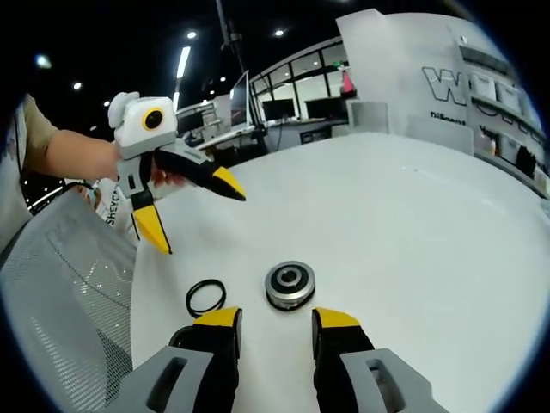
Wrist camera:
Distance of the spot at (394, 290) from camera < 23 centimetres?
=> yep
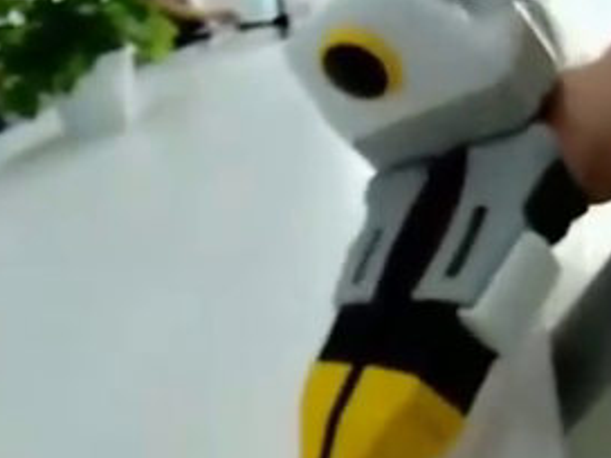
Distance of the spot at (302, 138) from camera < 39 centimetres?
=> nope
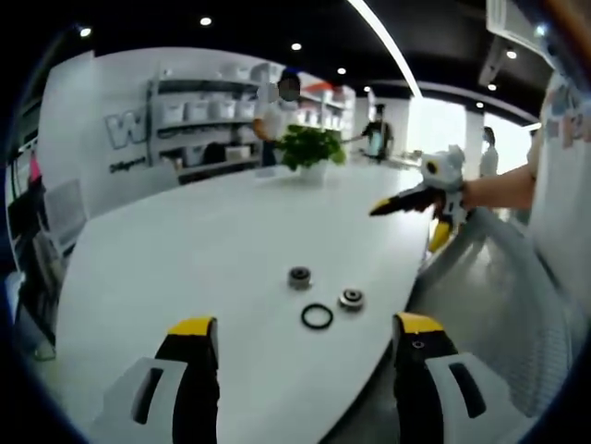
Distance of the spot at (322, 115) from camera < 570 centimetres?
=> yep
